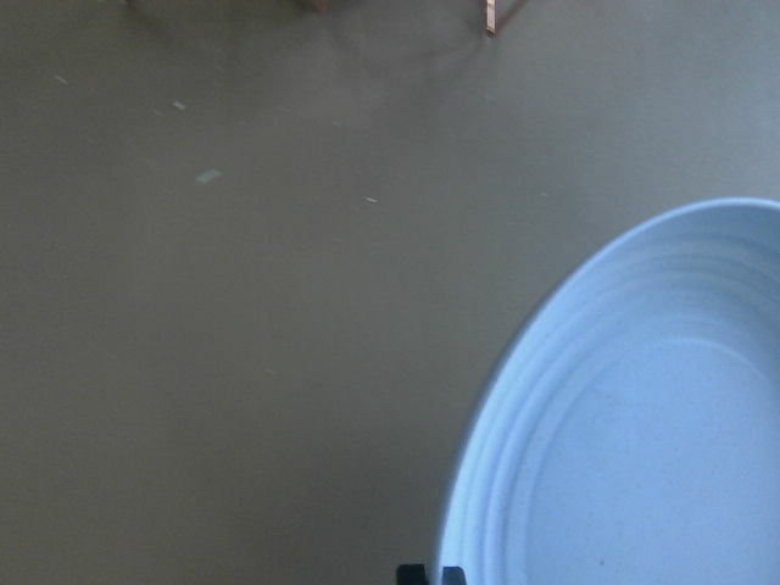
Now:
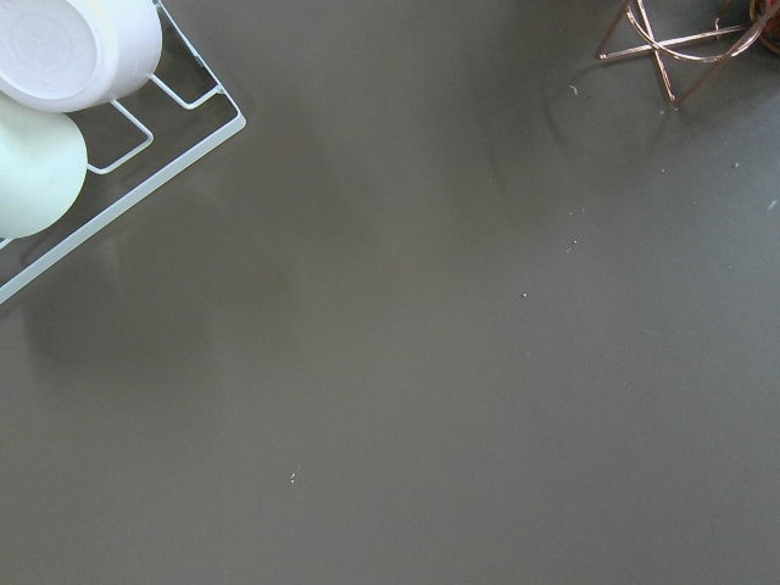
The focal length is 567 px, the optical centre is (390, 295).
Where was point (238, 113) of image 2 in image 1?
out of view
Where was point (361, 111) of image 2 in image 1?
out of view
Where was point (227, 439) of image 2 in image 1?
out of view
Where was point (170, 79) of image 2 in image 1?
out of view
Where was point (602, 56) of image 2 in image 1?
out of view
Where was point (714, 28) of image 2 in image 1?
out of view
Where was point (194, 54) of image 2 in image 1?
out of view
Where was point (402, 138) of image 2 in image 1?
out of view
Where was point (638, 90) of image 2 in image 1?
out of view
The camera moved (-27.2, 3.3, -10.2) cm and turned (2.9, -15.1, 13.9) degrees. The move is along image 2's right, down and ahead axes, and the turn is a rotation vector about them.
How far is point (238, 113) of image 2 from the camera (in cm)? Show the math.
Same point in image 1: out of view, so can't triangulate
Depth by eye ~ 39.2 cm
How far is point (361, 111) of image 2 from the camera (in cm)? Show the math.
Same point in image 1: out of view, so can't triangulate
Depth by eye ~ 39.3 cm
